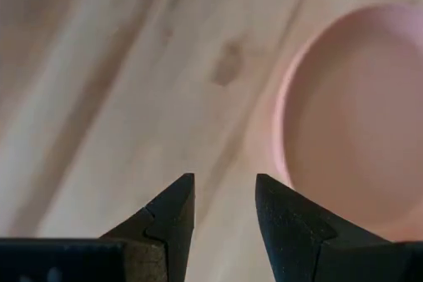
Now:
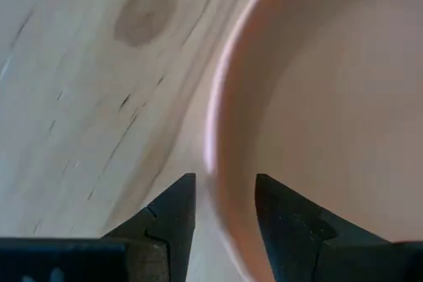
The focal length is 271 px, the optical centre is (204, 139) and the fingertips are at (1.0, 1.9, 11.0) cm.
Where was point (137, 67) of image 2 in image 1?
[221, 98]
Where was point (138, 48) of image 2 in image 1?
[222, 88]
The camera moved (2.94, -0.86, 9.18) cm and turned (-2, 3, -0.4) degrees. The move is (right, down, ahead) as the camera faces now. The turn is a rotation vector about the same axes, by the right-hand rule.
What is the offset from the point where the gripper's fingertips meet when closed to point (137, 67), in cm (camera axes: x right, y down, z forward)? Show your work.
Same point in image 1: (221, 98)
Lens distortion: small
Without the rotation = (221, 98) rotated by (2, -3, 0.4) degrees = (207, 88)
Shift in x = 207 − 137 = 70 px
Pixels from centre = 207 − 204 = 3 px
Depth = (focal length × move right − pixels from centre × move ahead) ÷ shift = (271 × 2.94 − 3 × 9.18) ÷ 70 = (796.74 − 27.54) ÷ 70 = 769.2 ÷ 70 = 11.0 cm
Right of the camera = (x − centre x) × depth ÷ focal length = (137 − 204) × 11.0 ÷ 271 = -2.7 cm
Down from the camera = (y − centre y) × depth ÷ focal length = (67 − 139) × 11.0 ÷ 271 = -2.9 cm
From the fingertips = (right, down, depth) − fingertips = (-2.7, -2.9, 11.0) − (1.0, 1.9, 11.0) = (-3.7, -4.8, 0.0) cm
If I closed now, would that point be between the fingertips? no
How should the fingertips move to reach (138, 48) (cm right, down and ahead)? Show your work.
Same point in image 1: (222, 88)
Lens distortion: small
Without the rotation = (222, 88) rotated by (2, -3, 0.4) degrees = (208, 78)
Shift in x = 208 − 138 = 70 px
Pixels from centre = 208 − 204 = 4 px
Depth = (focal length × move right − pixels from centre × move ahead) ÷ shift = (271 × 2.94 − 4 × 9.18) ÷ 70 = (796.74 − 36.72) ÷ 70 = 760.02 ÷ 70 = 10.9 cm
Right of the camera = (x − centre x) × depth ÷ focal length = (138 − 204) × 10.9 ÷ 271 = -2.7 cm
Down from the camera = (y − centre y) × depth ÷ focal length = (48 − 139) × 10.9 ÷ 271 = -3.7 cm
From the fingertips = (right, down, depth) − fingertips = (-2.7, -3.7, 10.9) − (1.0, 1.9, 11.0) = (-3.7, -5.6, -0.1) cm
If I closed now, would that point be between the fingertips? no
